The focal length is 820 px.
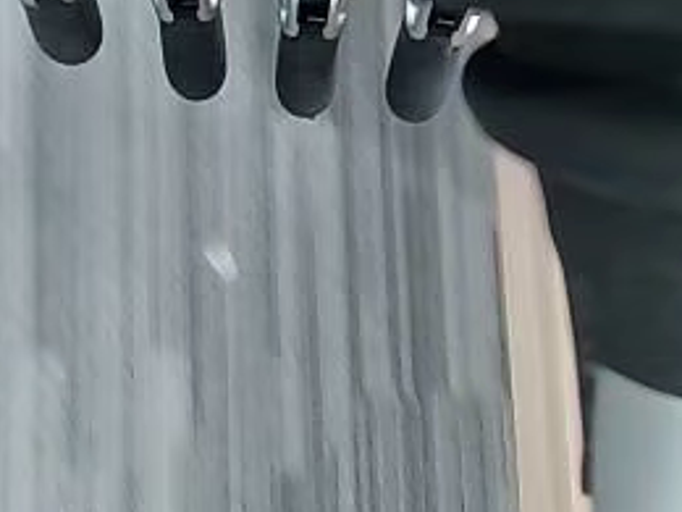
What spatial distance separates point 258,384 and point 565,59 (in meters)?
0.609

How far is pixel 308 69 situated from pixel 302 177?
535mm

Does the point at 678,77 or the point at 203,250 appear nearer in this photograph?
the point at 678,77

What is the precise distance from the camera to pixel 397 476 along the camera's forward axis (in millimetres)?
722

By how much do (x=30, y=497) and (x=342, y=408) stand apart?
0.273 metres

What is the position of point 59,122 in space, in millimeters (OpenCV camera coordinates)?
(-211, -100, 598)

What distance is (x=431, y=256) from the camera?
793mm

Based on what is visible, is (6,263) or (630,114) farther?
(6,263)

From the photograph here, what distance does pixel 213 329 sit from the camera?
2.104 ft

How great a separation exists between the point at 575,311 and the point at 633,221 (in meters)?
0.013

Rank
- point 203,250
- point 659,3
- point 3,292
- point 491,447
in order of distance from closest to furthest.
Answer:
point 659,3 < point 3,292 < point 203,250 < point 491,447

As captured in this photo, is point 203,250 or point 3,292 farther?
point 203,250

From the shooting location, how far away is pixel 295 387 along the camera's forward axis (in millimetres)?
677

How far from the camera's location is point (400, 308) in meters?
0.760

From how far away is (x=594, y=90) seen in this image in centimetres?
6.4

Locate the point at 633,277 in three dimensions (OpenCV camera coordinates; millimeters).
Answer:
(23, 2, 68)

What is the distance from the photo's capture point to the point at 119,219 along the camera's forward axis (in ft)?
2.004

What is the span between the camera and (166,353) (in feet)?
2.014

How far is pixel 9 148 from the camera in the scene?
57.1 cm

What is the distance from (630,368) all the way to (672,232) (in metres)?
0.014

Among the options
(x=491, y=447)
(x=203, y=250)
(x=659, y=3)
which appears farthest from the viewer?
(x=491, y=447)

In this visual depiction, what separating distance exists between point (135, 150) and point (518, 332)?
1.383ft

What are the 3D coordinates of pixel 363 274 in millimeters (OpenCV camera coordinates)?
(19, 17, 742)
